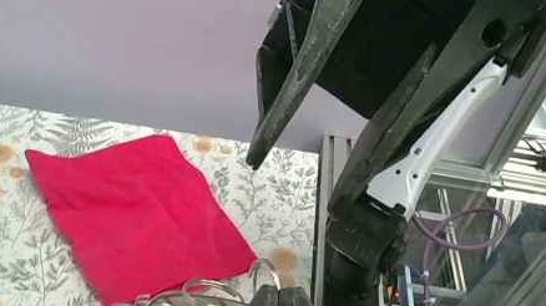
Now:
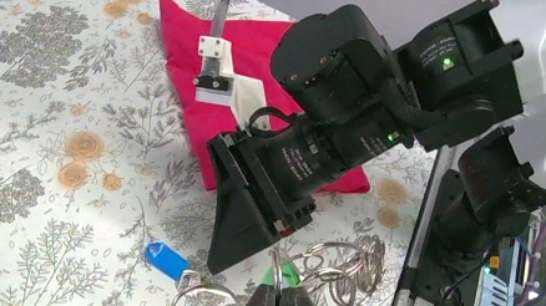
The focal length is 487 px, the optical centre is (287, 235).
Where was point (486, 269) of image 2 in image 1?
[385, 301]
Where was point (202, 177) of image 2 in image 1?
[102, 304]
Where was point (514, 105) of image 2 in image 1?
moved
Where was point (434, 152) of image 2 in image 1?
[313, 210]
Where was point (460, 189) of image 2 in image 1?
[343, 237]
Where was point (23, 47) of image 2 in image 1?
out of view
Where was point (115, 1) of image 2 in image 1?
out of view
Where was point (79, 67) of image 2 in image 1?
out of view
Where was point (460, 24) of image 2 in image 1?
moved
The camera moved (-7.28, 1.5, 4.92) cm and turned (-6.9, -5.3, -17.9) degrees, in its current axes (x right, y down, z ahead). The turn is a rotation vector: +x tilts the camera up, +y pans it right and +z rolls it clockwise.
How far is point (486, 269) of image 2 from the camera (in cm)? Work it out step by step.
Match in image 1: (385, 301)
Lens distortion: small
Without the rotation = (385, 301) rotated by (6.9, 5.3, 17.9) degrees = (414, 278)
Parallax in x = 414 - 486 = -72 px
Pixels from centre = 414 - 287 = 127 px
Depth = (focal length * move right - pixels from centre * move ahead) / parallax = (487 * (-7.28) - 127 * 4.92) / (-72) = (-3545.36 - 624.84) / (-72) = -4170.2 / (-72) = 57.9 cm
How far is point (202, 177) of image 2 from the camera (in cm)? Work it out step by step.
Match in image 1: (102, 304)
Lens distortion: small
Without the rotation = (102, 304) rotated by (6.9, 5.3, 17.9) degrees = (149, 193)
Parallax in x = 149 - 202 = -53 px
Pixels from centre = 149 - 287 = -138 px
Depth = (focal length * move right - pixels from centre * move ahead) / parallax = (487 * (-7.28) - (-138) * 4.92) / (-53) = (-3545.36 - (-678.96)) / (-53) = -2866.4 / (-53) = 54.1 cm
